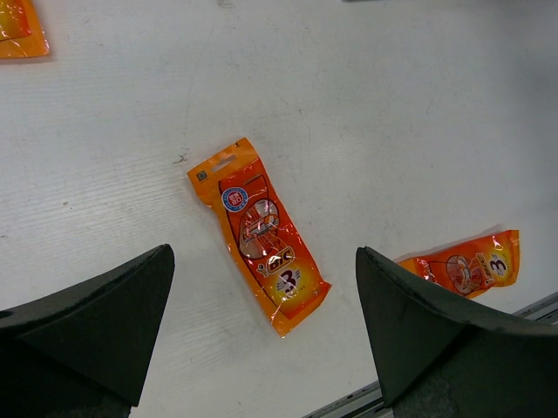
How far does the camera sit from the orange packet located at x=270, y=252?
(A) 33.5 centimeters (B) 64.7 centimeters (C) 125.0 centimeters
(A)
